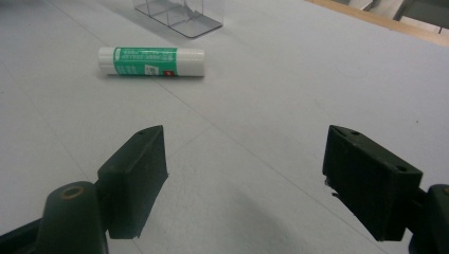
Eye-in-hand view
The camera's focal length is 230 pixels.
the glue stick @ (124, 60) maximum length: 94 millimeters
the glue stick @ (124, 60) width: 25 millimeters
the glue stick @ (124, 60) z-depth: 206 millimeters
